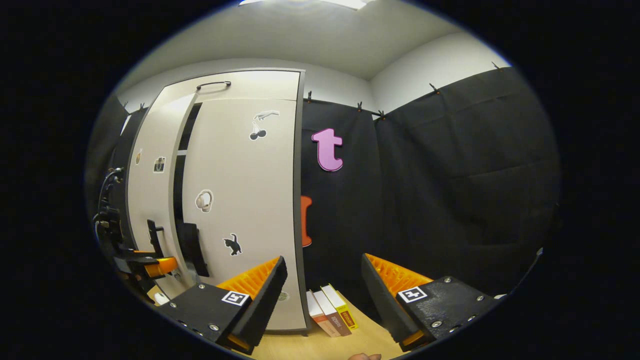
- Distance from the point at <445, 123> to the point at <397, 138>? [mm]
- 411 mm.
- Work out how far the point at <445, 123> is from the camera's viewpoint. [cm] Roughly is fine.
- 70 cm.
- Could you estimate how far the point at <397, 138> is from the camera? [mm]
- 1058 mm.
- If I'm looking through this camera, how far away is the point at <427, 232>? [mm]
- 767 mm.
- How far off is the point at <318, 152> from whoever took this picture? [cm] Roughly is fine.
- 90 cm.
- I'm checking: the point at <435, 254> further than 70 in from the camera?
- Nope.
